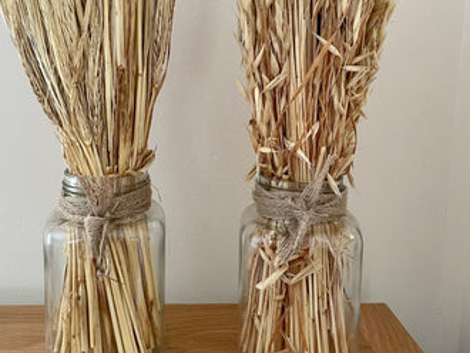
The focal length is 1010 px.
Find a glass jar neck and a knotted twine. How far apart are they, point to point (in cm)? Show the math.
Glass jar neck: at (114, 180), depth ≈ 82.3 cm
Knotted twine: at (299, 209), depth ≈ 81.2 cm
Offset in the image plane ≈ 15.2 cm
Depth offset = 82.3 - 81.2 = 1.1 cm
Distance = √(offset in the image plane² + depth offset²) = √(15.2² + 1.1²) = 15.2 cm
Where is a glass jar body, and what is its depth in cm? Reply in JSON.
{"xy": [104, 296], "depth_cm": 82.8}
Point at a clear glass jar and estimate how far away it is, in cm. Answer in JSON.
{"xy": [299, 302], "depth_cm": 82.1}
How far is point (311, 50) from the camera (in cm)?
80.3
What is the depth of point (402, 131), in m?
1.013
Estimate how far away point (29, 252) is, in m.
1.009
